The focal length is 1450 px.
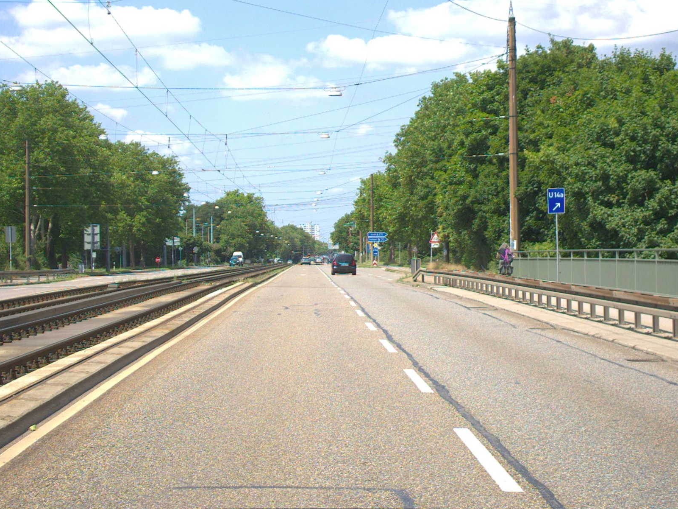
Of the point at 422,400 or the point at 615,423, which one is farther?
the point at 422,400

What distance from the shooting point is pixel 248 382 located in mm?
15623

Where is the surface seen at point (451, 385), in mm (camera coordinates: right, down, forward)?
(1201, 1396, 15613)

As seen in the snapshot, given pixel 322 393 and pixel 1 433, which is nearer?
pixel 1 433

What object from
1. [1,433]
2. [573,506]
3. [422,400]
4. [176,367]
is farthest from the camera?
[176,367]

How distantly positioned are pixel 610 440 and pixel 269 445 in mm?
2663

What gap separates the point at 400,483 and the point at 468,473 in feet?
2.20

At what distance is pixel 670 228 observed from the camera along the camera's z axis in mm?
51096

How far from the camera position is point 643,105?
54134 mm

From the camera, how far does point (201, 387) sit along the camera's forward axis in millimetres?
15205

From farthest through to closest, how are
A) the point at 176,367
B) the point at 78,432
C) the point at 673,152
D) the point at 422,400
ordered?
the point at 673,152 > the point at 176,367 > the point at 422,400 > the point at 78,432

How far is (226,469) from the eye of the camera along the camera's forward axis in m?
9.75

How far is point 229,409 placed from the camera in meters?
13.3

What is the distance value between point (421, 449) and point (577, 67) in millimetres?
67274

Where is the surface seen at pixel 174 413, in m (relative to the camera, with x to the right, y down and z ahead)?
(-1.47, 1.41, 12.92)

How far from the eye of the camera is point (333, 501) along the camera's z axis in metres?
8.52

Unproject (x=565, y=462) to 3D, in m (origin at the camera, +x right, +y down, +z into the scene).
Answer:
(1.57, 1.43, 10.13)

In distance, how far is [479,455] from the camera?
33.8ft

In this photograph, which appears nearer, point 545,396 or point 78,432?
point 78,432

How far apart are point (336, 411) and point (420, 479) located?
3.78m

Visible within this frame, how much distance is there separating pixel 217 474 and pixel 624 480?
8.64 feet

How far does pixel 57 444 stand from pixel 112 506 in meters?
2.62

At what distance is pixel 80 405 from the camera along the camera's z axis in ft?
43.9
